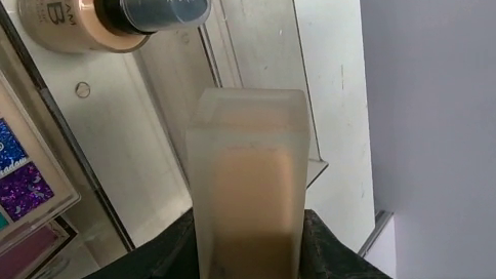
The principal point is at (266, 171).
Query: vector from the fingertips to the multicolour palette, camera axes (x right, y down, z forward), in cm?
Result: (-9.1, -1.2, -0.2)
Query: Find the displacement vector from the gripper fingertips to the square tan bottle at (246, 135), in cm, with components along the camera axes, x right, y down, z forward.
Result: (0.0, -2.5, -4.9)
